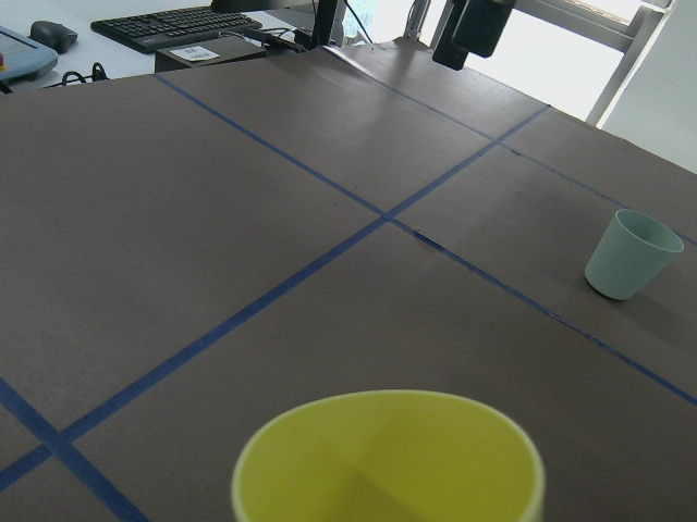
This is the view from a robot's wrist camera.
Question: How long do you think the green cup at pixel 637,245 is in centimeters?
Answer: 10.2 cm

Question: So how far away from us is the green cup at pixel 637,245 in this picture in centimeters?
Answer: 53.1 cm

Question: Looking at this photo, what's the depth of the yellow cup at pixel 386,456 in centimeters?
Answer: 16.0 cm

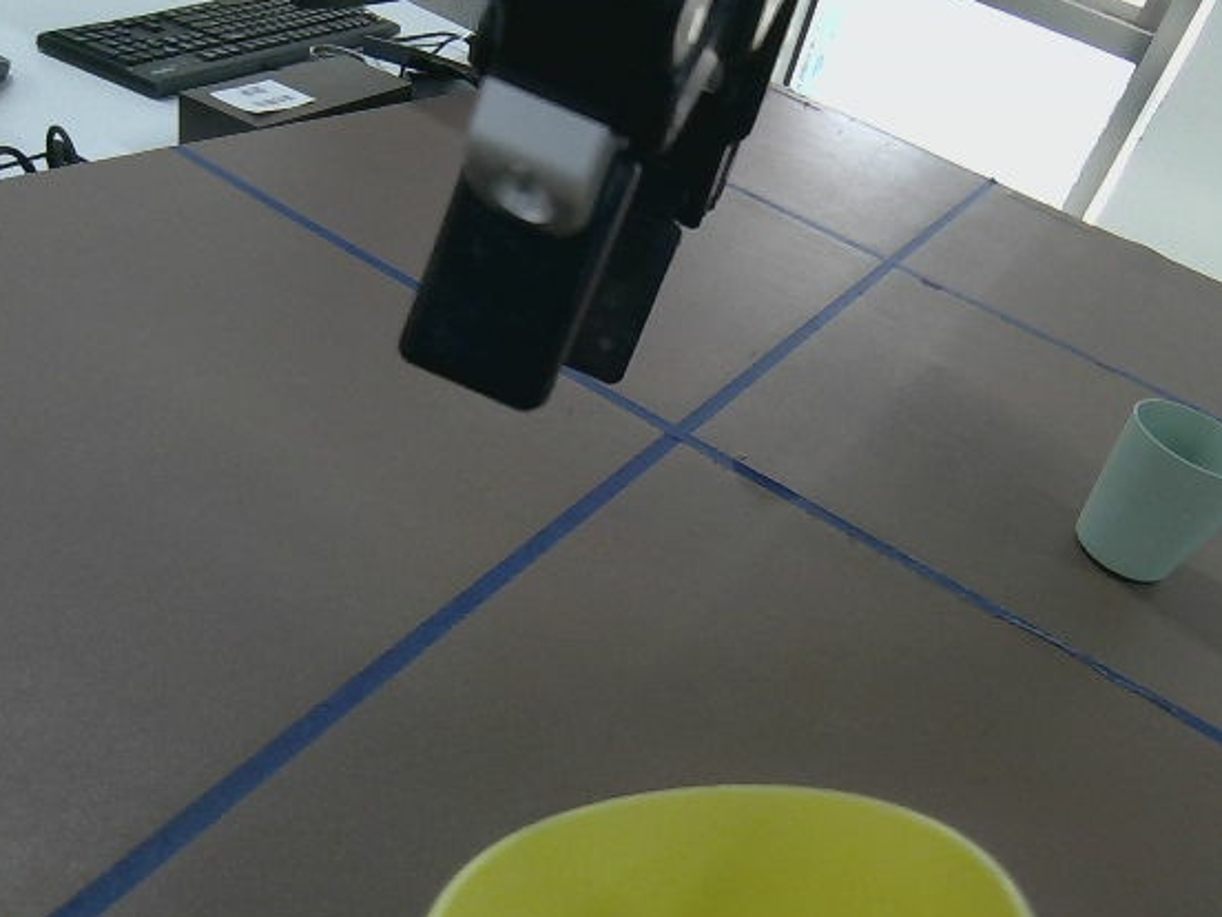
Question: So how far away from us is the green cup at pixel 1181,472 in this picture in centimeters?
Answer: 54.2 cm

